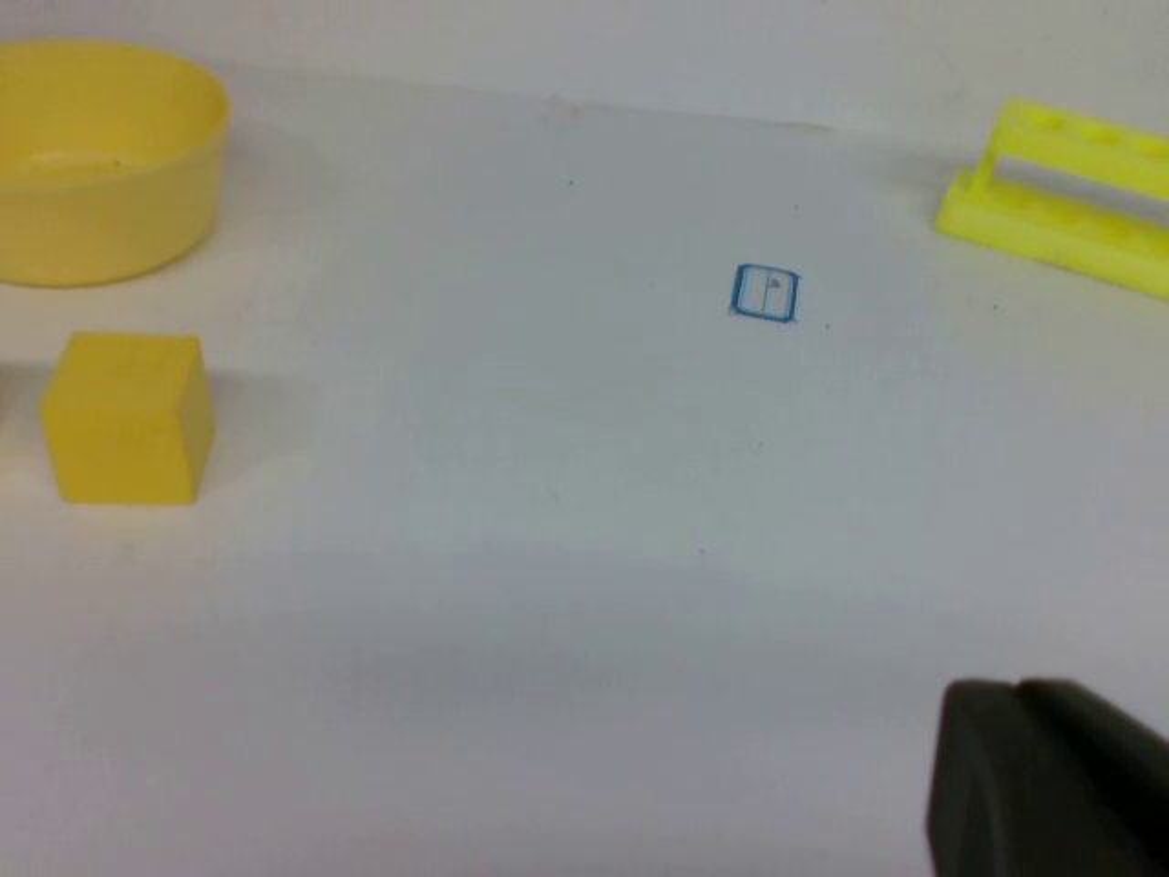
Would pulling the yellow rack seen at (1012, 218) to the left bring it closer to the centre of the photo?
yes

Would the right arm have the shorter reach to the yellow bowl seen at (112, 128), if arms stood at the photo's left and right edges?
no

